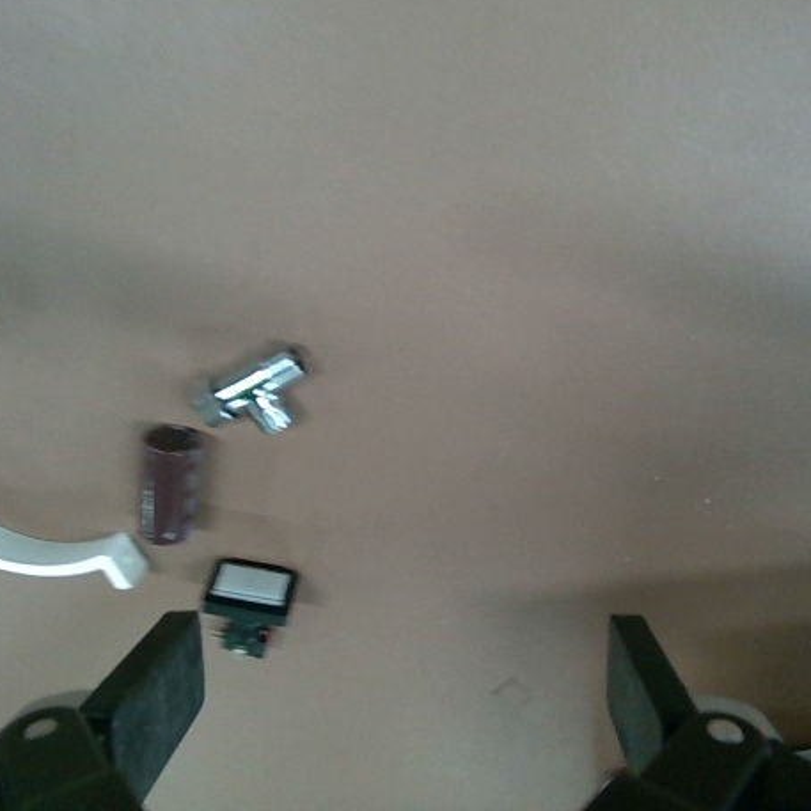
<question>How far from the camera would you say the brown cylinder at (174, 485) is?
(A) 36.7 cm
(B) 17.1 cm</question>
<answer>(A) 36.7 cm</answer>
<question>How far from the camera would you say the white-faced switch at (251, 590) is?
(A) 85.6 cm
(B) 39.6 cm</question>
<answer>(B) 39.6 cm</answer>
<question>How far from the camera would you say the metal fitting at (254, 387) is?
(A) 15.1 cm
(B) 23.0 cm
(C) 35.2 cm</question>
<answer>(C) 35.2 cm</answer>
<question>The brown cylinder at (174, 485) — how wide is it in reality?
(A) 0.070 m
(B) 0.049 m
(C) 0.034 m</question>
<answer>(C) 0.034 m</answer>
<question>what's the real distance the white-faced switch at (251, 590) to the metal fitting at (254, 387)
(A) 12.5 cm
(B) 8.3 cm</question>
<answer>(A) 12.5 cm</answer>
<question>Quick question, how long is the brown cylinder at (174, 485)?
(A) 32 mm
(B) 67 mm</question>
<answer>(B) 67 mm</answer>
